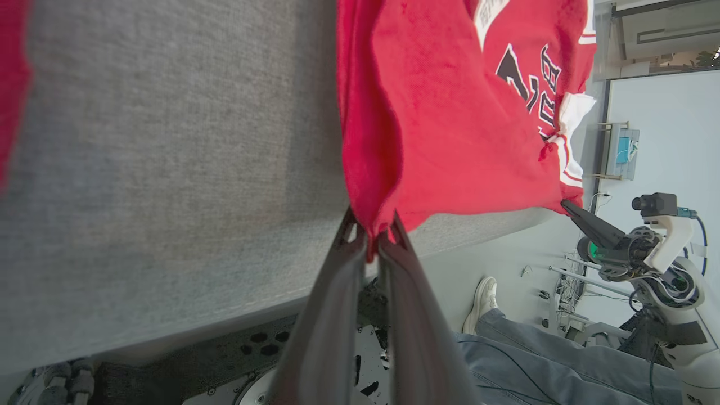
how far apart pixel 594,385 and the white shoe located at 484,304
Answer in centimetres. Format: JSON
Answer: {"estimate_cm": 47.8}
how far apart pixel 505,277 and pixel 500,57
Answer in centimetres. Format: JSON
Answer: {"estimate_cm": 142.4}
how far apart pixel 573,374 and pixel 513,83
Answer in centimetres. Format: JSON
Answer: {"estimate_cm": 76.9}
how far apart pixel 270,205 and pixel 464,219
Answer in centimetres. Format: JSON
Answer: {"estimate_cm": 17.3}
Which one is deeper in the image, the white shoe located at 484,304 or pixel 573,374? Format: JSON
Answer: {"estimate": "white shoe located at 484,304"}
Pixel 270,205 — depth? Answer in centimetres. Format: JSON
Answer: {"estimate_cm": 10.1}
Tell me which of pixel 500,57 and pixel 464,219 is more distant from the lens. Format: JSON
Answer: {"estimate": "pixel 464,219"}
Pixel 505,277 vs pixel 594,385: how much deeper into the scene is the first? Answer in centimetres. Format: JSON
Answer: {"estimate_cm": 76.4}
